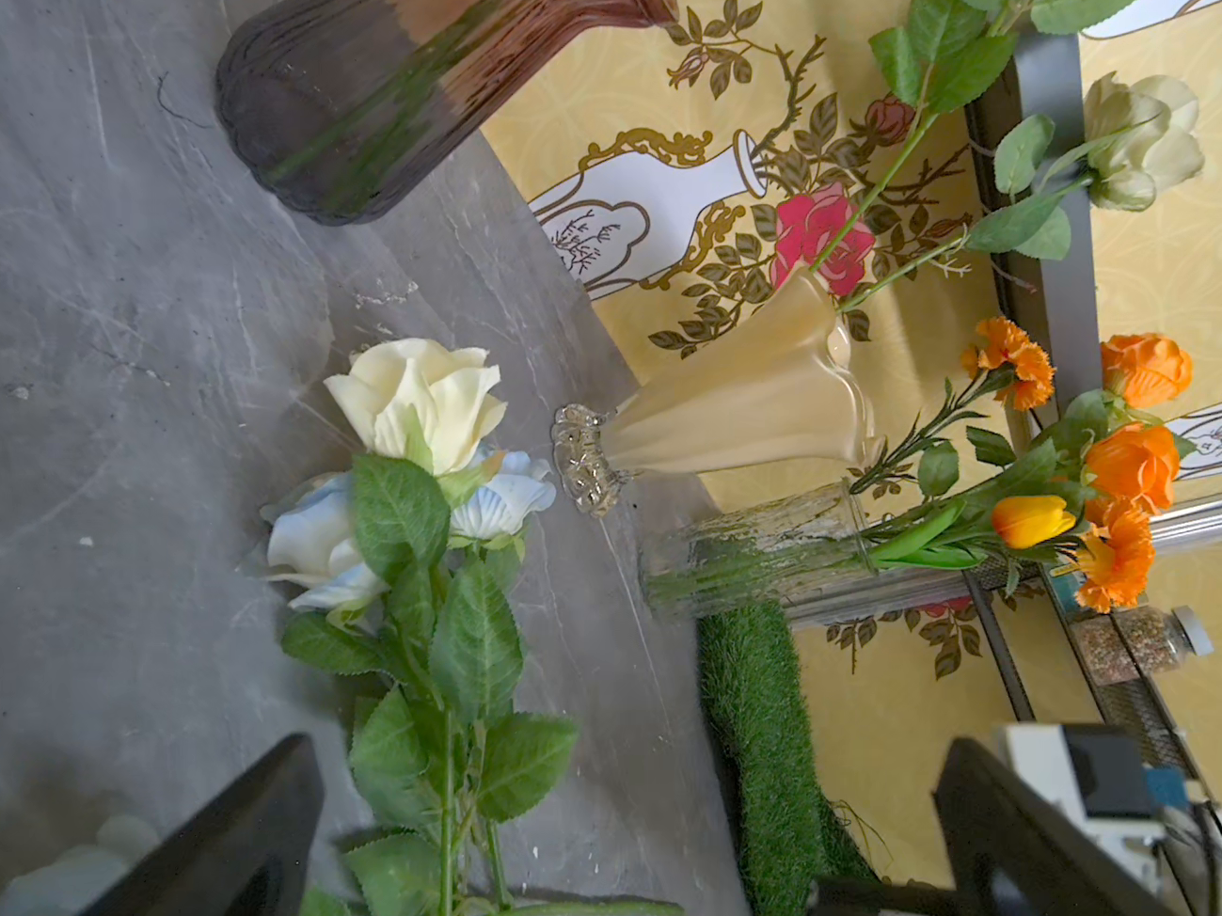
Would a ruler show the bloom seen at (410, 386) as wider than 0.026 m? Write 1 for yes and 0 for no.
1

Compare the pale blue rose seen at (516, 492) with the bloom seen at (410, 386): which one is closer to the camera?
the bloom

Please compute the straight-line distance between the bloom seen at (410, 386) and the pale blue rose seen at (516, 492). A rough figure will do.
3 in

